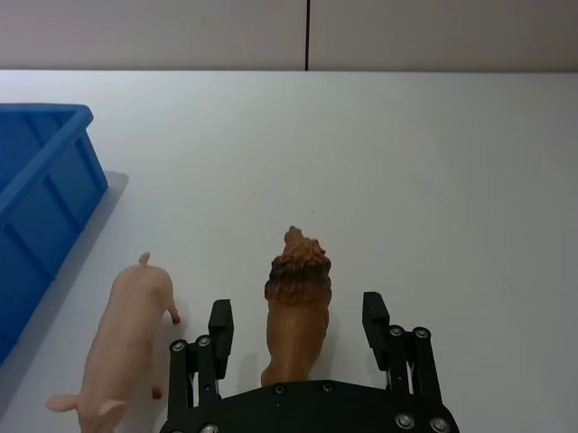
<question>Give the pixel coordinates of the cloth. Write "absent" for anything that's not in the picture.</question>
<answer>absent</answer>
